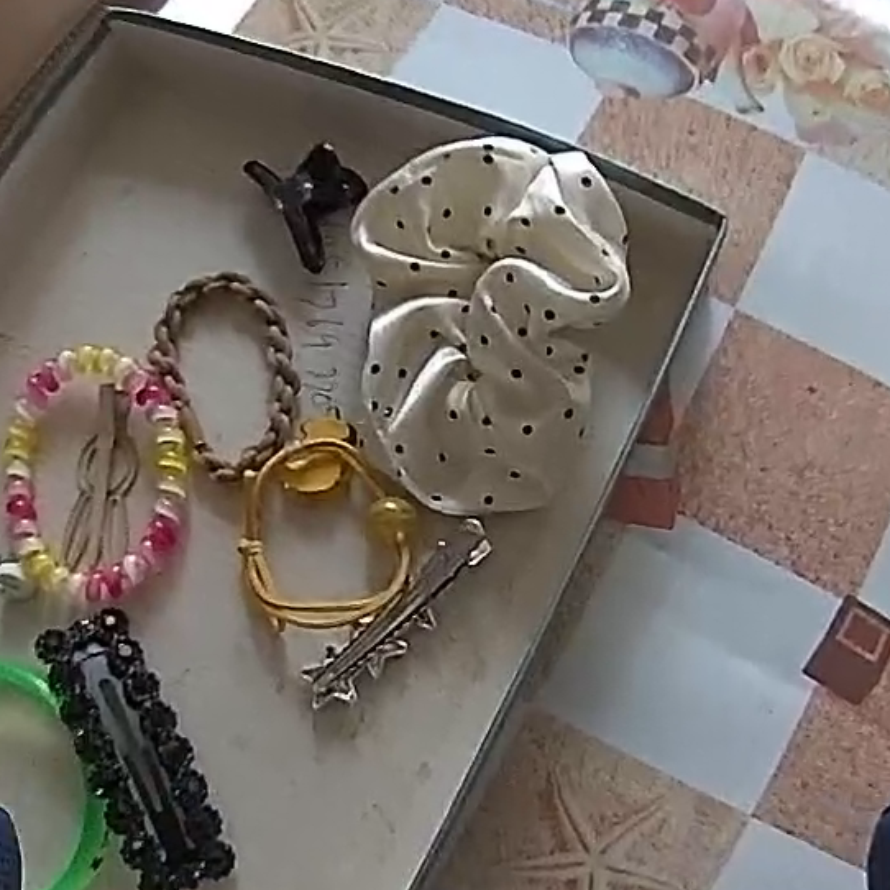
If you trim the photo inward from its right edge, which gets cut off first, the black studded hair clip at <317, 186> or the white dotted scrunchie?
The white dotted scrunchie

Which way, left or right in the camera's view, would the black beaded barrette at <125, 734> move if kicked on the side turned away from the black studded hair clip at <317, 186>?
Right

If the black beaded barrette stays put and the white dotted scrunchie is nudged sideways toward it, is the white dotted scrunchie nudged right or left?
Left

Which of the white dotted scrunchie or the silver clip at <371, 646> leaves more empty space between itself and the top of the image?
The silver clip

